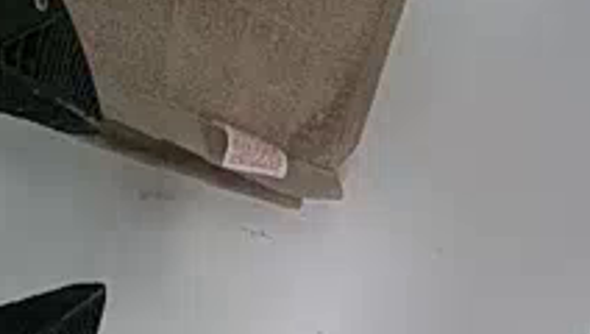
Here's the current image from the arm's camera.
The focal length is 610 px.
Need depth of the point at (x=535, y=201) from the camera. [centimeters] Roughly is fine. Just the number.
36
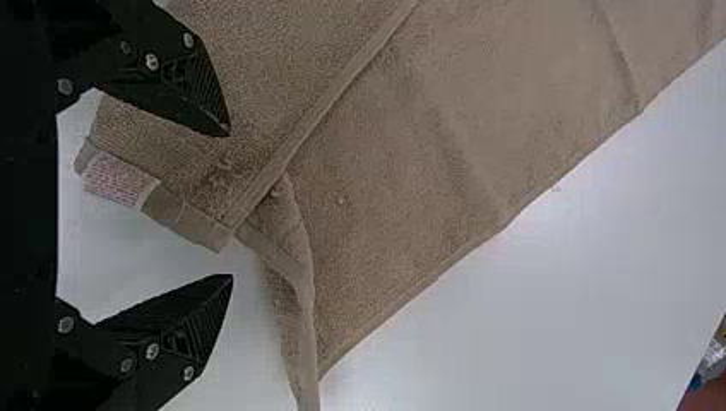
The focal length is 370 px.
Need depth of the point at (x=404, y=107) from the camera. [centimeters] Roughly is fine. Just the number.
26
